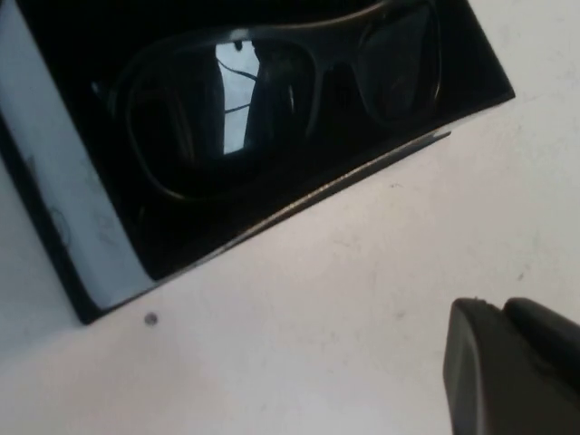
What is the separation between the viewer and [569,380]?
0.242 feet

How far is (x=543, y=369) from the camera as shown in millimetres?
76

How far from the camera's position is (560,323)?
0.313ft

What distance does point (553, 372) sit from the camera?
76 millimetres

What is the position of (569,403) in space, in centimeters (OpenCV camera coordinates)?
(3.2, 2.0, 6.3)

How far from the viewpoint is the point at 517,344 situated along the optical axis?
85 mm

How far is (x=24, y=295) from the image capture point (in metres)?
0.152

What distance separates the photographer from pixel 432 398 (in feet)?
0.658

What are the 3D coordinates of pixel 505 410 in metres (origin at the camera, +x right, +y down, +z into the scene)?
(0.024, 0.020, 0.059)

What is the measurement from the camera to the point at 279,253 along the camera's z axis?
188mm

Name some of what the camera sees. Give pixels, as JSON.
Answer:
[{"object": "glasses", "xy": [271, 91]}, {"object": "case", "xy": [63, 191]}]
